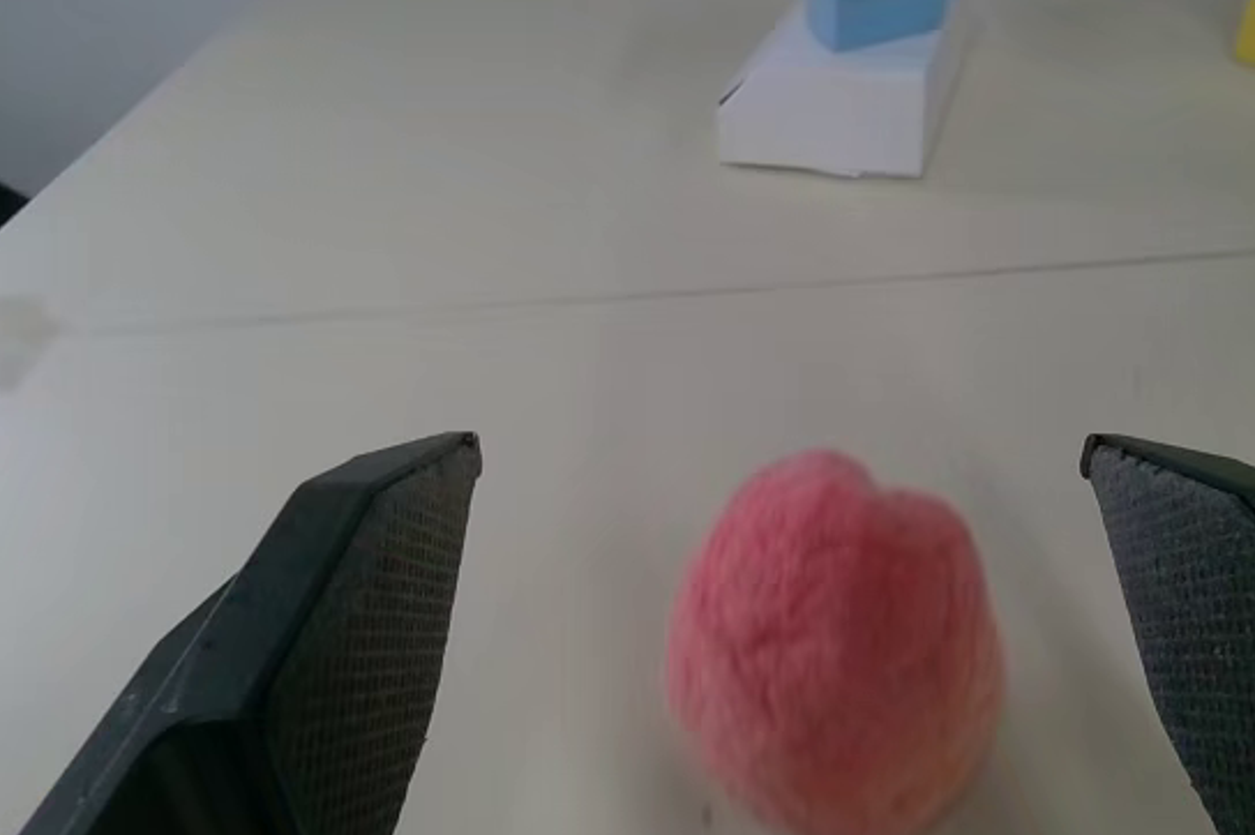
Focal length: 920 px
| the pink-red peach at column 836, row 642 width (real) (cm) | 5.6 |
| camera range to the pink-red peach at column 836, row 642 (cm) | 13.4 |
